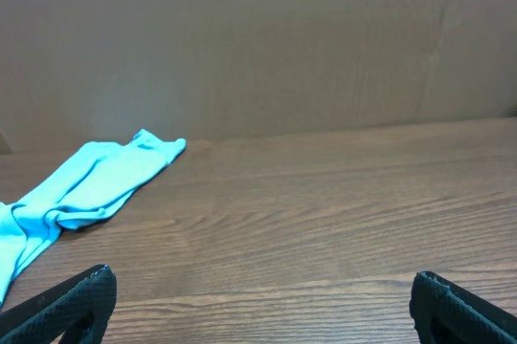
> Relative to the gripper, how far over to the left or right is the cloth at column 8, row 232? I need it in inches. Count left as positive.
+11.7
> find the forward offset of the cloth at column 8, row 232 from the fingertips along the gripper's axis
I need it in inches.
8.5
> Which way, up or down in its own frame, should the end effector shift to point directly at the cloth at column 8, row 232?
down
